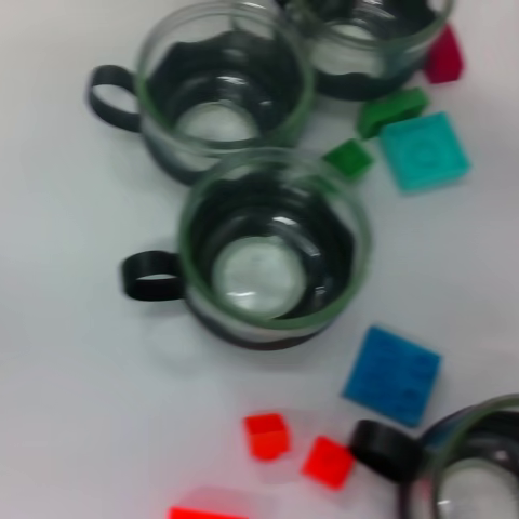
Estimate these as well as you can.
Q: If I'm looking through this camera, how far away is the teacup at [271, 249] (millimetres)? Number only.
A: 297
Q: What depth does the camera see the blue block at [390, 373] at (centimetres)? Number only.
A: 27.2
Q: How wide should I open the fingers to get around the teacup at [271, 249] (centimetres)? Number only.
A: 7.3
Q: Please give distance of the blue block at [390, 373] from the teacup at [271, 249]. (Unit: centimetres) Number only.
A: 7.4
